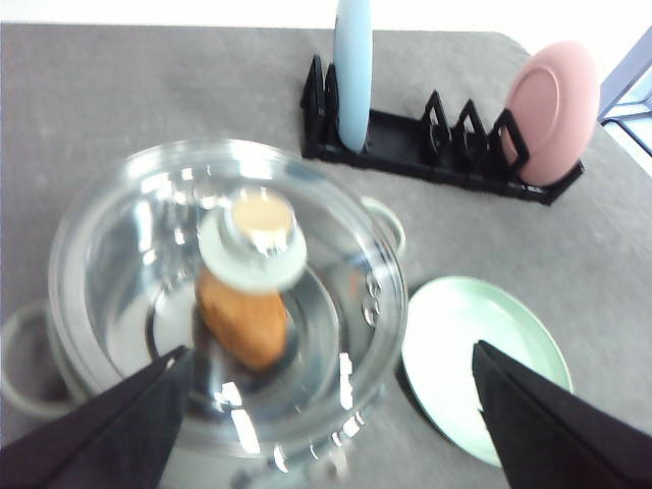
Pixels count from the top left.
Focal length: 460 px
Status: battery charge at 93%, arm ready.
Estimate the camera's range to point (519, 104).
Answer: 27.3 inches.
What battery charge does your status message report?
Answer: My battery charge is at 93%.
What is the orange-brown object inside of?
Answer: The pot with the clear lid.
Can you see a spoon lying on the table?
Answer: No, there isn't one.
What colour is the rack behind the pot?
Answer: Black.
